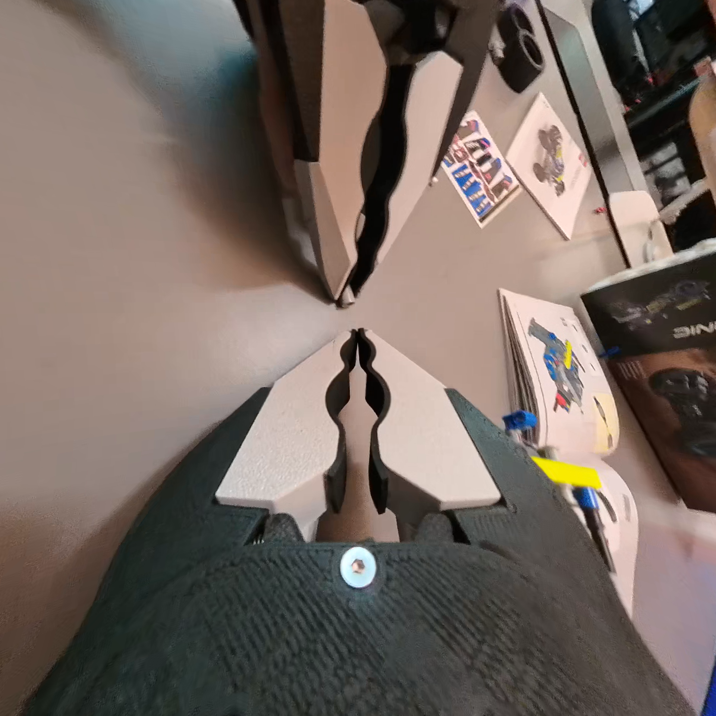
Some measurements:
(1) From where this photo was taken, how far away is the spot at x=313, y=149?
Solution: 103 mm.
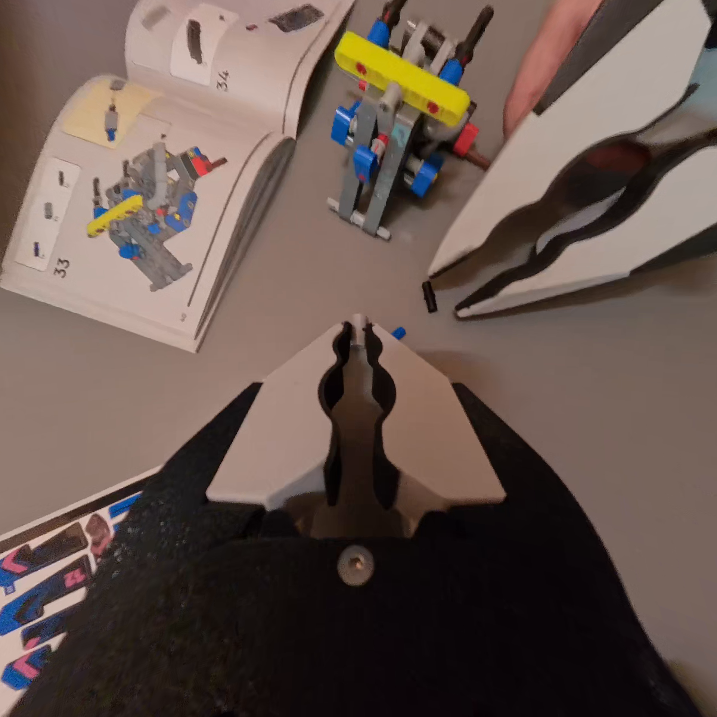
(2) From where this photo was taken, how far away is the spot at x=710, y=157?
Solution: 95 mm.
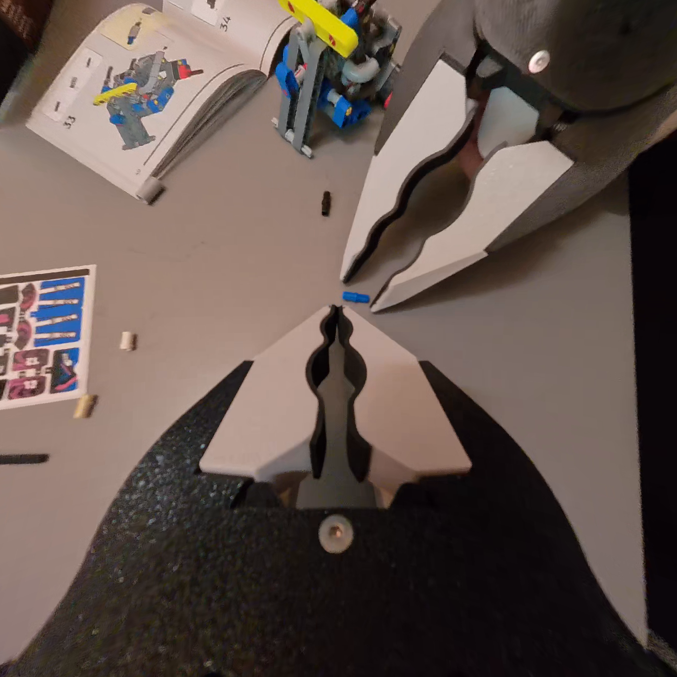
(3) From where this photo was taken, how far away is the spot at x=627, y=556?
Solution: 140 mm.
